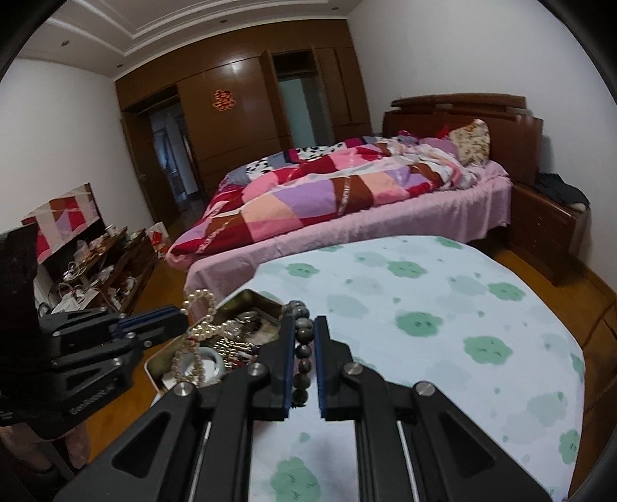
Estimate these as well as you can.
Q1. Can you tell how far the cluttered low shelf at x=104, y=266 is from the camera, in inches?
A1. Roughly 56.7 inches

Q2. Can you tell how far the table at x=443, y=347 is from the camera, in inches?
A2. Roughly 9.7 inches

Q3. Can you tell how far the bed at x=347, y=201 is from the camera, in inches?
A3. Roughly 39.1 inches

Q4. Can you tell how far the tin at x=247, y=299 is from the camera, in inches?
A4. Roughly 14.5 inches

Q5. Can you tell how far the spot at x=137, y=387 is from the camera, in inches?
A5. Roughly 37.5 inches

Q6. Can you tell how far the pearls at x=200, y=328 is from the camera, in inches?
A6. Roughly 6.7 inches

